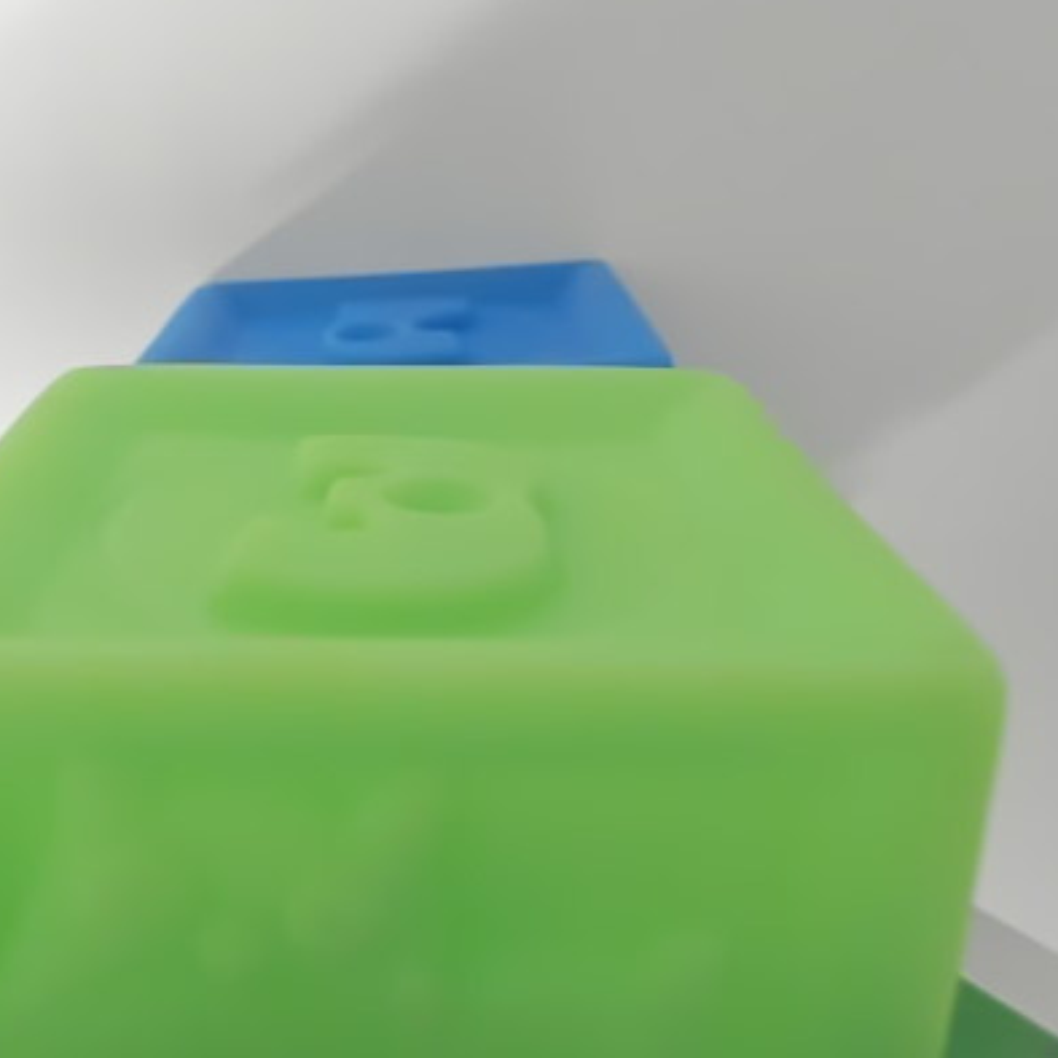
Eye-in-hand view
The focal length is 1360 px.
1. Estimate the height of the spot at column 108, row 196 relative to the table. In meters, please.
0.000 m
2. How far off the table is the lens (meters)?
0.172 m
